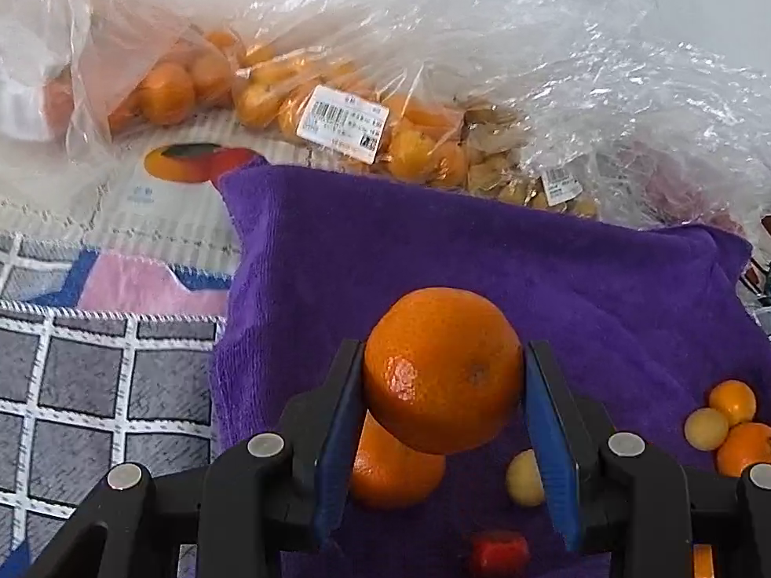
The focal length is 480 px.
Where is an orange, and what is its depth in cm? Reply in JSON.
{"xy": [441, 381], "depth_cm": 10.1}
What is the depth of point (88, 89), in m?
0.16
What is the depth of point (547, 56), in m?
0.33
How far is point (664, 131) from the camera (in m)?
0.32
